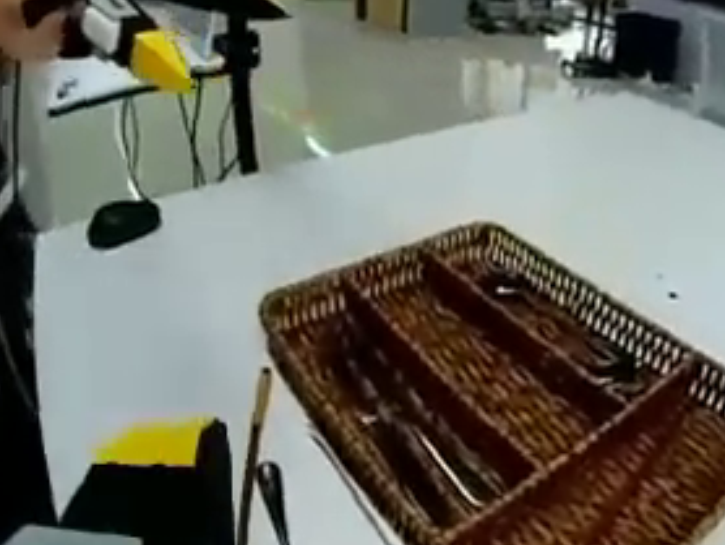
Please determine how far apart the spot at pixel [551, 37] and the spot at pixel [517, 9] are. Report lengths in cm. 50 cm
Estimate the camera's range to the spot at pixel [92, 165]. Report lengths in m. 2.83 m
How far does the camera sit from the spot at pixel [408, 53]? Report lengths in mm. 4706 mm
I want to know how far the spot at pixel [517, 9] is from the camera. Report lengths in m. 5.29 m
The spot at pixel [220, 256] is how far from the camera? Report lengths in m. 0.61 m
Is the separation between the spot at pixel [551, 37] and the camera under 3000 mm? No
